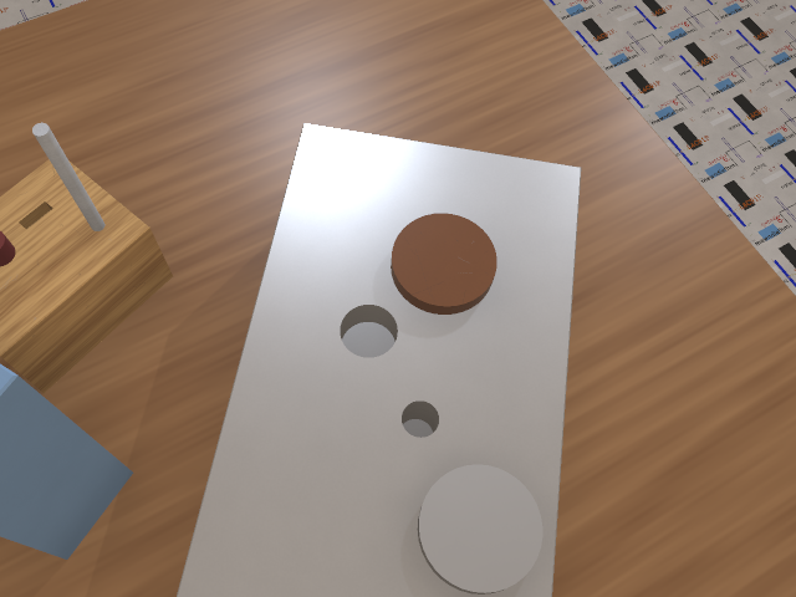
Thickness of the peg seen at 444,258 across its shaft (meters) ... 0.042
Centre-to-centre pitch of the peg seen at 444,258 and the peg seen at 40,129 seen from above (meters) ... 0.152
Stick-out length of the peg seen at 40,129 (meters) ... 0.067
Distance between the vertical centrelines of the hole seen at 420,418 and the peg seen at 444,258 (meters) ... 0.065
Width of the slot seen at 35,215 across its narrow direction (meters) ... 0.006
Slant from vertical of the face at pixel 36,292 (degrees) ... 90
